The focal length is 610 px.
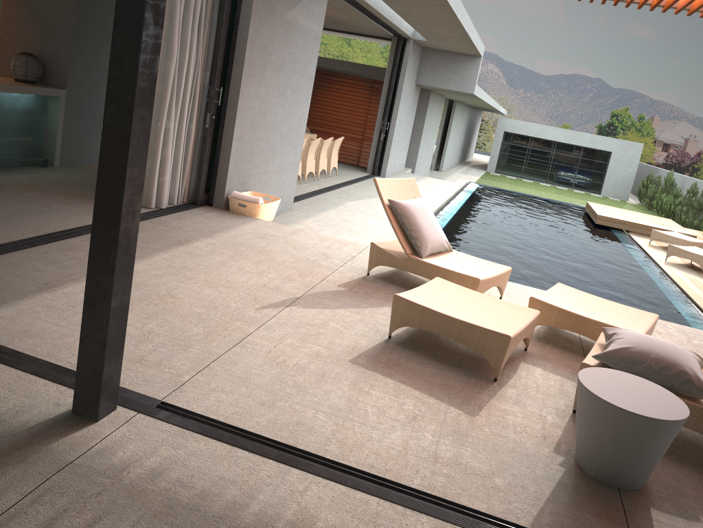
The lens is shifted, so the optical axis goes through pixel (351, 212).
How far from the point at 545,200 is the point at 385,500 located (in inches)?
591

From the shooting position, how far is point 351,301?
4.45m

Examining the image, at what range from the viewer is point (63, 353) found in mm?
2932

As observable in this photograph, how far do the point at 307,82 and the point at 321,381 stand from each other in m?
5.73

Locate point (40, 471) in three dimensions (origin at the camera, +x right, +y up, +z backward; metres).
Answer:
(-1.07, -0.88, -2.08)

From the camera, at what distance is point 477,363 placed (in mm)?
3762

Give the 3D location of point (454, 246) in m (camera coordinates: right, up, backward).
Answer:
(1.43, -0.47, -8.45)

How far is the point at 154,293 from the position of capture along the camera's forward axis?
12.8ft

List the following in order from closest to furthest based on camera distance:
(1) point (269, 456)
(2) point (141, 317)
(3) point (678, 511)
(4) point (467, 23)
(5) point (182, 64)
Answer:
(1) point (269, 456) < (3) point (678, 511) < (2) point (141, 317) < (5) point (182, 64) < (4) point (467, 23)

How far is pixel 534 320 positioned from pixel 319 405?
172cm

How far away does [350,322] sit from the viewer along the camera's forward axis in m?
4.03

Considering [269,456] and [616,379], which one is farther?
[616,379]

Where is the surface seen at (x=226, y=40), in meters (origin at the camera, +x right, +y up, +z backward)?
(-1.30, 1.79, -6.31)

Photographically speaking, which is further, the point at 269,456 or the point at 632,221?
the point at 632,221

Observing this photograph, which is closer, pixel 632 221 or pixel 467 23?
pixel 467 23

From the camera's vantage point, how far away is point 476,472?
260 centimetres

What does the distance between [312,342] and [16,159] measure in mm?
4659

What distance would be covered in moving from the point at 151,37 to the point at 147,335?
5.73ft

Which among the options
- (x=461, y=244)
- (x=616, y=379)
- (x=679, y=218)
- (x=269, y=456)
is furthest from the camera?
(x=679, y=218)

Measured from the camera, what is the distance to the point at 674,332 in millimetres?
5225

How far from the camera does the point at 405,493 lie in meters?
2.35

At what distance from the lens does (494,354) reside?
3.53 metres

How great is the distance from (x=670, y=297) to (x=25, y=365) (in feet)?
25.0
